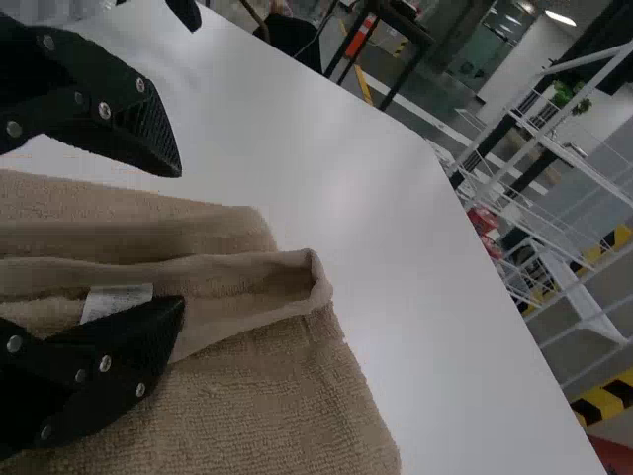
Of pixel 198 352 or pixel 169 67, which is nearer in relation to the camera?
pixel 198 352

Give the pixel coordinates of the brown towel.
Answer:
(288,397)

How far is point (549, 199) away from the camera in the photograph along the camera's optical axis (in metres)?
2.370

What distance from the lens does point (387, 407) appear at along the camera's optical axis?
0.266 meters

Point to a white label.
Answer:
[115, 302]

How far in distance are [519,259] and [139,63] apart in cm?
215.1

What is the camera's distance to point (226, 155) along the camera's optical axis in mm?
391

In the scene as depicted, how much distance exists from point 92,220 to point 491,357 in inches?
14.02

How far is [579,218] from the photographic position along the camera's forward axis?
6.698 ft

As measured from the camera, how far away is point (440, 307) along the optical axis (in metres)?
0.395

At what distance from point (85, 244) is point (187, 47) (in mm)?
423

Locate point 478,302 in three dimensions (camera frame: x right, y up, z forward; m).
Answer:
(0.179, -0.077, 0.443)

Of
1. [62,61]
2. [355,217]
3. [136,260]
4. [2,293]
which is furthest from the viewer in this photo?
[355,217]

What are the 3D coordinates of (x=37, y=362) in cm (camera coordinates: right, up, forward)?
(-7.1, -3.2, 9.7)

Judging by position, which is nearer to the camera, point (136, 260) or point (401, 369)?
point (136, 260)

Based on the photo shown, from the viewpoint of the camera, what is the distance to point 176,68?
0.472m

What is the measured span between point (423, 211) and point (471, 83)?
7.748 meters

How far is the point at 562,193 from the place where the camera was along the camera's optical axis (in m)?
2.303

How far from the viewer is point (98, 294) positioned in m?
0.197
